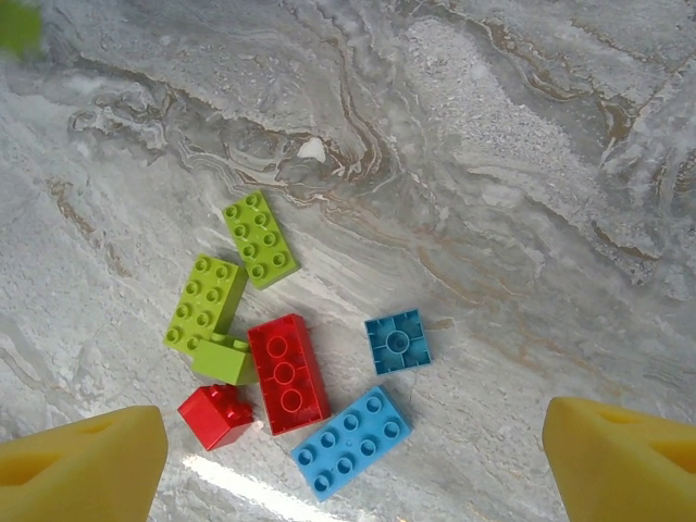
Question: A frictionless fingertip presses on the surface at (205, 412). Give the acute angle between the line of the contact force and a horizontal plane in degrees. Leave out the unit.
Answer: 89

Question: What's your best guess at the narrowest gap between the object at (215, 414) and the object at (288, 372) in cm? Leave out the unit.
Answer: 1.5

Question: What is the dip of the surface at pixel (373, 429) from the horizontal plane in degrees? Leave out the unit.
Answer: 2

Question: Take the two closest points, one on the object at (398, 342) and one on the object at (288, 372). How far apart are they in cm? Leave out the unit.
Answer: 3.3

